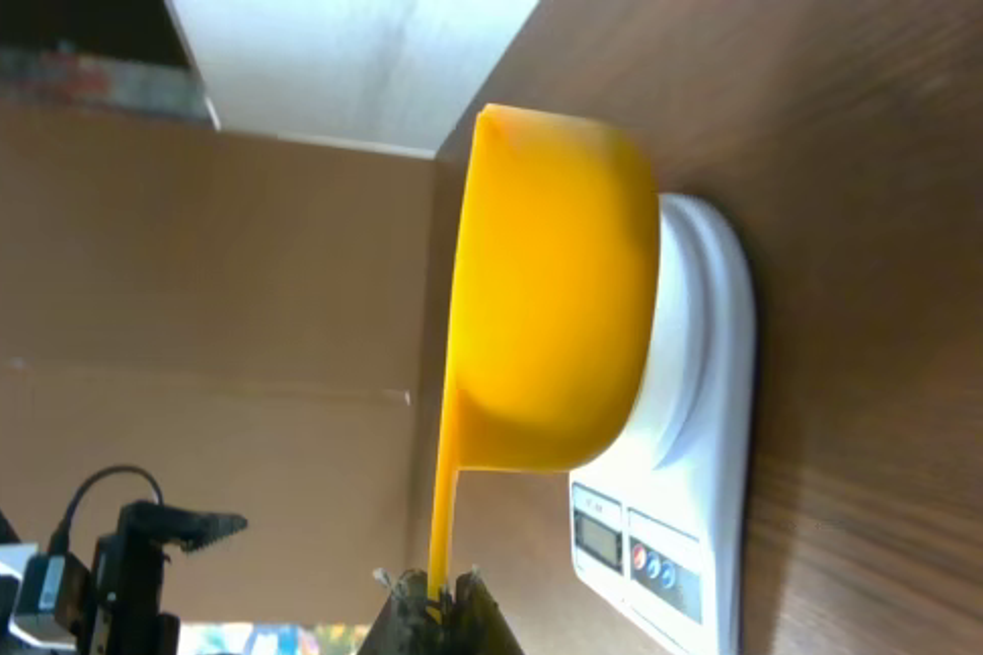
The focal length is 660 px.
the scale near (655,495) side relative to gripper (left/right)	right
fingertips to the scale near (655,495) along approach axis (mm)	191
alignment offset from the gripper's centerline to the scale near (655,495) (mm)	right: 98, down: 118
